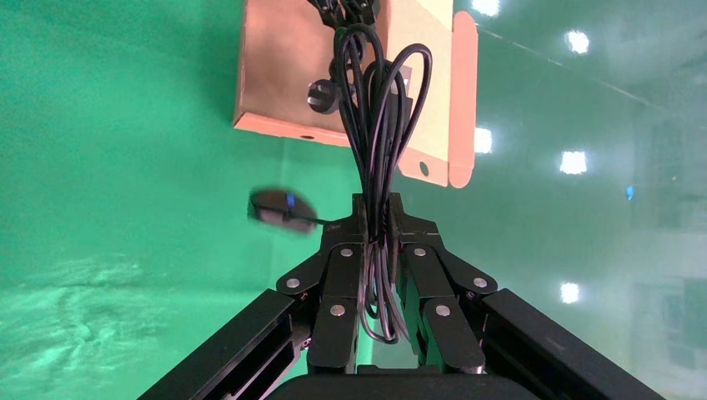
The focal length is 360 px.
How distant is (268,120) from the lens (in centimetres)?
40.8

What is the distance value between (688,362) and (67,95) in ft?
4.800

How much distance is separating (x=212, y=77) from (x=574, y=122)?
2.378ft

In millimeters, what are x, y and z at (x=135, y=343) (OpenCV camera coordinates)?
(-236, 150, 386)

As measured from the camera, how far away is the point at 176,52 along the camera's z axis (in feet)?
1.337

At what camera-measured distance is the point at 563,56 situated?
757 mm

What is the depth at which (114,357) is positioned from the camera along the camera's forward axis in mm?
376

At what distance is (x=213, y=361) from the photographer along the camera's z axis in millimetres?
76

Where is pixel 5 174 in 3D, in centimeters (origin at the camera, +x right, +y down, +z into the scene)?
(-32.7, -2.8, 33.6)

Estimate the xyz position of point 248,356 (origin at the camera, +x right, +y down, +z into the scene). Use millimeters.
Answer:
(-24, 34, 81)

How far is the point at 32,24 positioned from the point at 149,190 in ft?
0.612

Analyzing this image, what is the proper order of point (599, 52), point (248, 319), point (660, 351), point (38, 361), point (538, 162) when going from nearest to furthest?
point (248, 319)
point (38, 361)
point (538, 162)
point (599, 52)
point (660, 351)

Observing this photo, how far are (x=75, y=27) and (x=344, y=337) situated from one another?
1.474 ft

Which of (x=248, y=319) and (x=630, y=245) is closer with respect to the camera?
(x=248, y=319)

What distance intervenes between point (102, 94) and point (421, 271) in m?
0.411

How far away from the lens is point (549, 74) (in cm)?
73.1

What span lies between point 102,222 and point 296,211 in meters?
0.210

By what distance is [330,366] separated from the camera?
0.073 metres

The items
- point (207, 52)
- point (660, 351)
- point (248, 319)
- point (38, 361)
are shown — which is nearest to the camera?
point (248, 319)

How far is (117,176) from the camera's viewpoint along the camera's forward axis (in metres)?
0.379

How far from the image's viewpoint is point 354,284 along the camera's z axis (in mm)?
100

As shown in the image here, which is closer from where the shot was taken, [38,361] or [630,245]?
[38,361]

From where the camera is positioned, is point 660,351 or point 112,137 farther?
point 660,351
